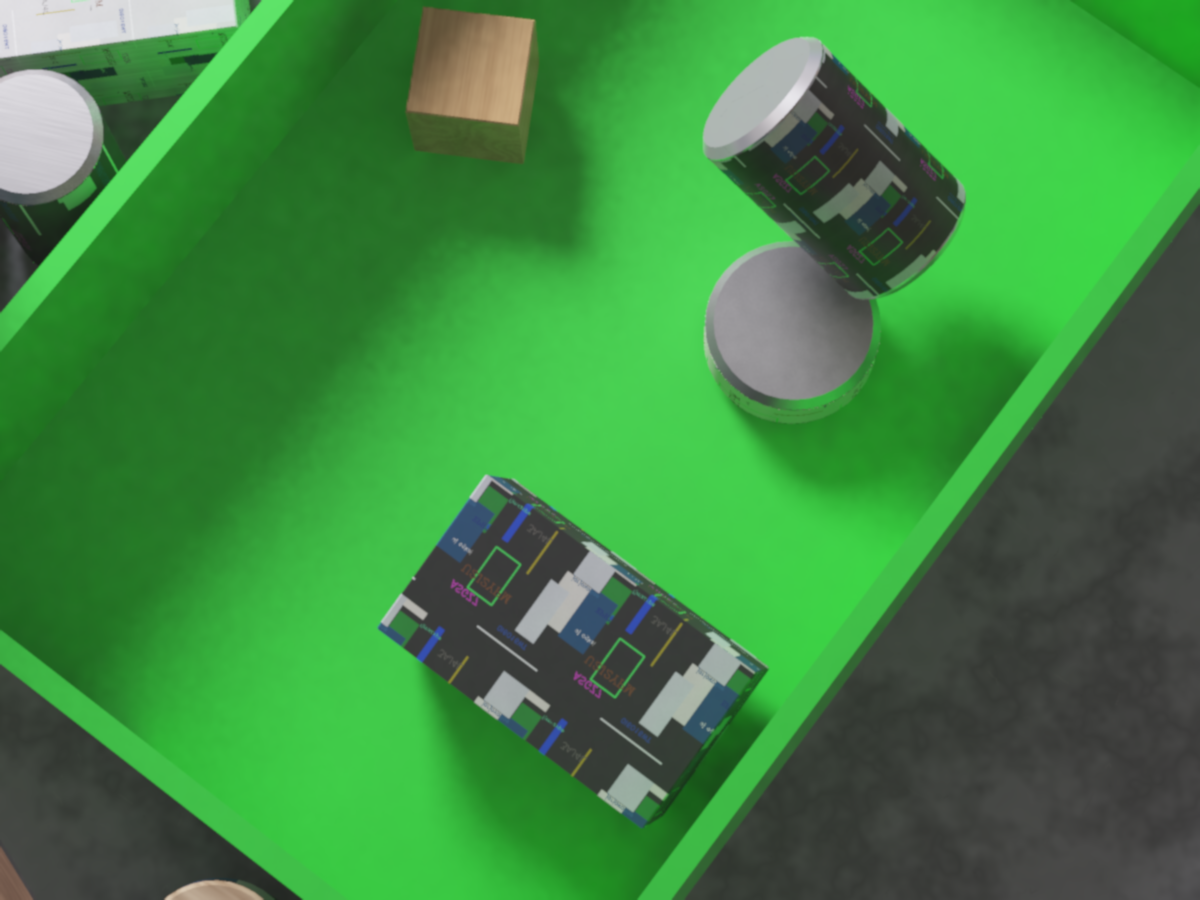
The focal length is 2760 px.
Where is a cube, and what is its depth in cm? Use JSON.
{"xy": [473, 85], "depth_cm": 134.0}
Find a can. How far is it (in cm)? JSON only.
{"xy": [834, 169], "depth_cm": 125.2}
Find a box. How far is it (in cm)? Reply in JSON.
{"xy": [573, 649], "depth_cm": 125.6}
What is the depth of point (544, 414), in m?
1.36
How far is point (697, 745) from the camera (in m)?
1.25
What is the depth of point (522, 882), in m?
1.30
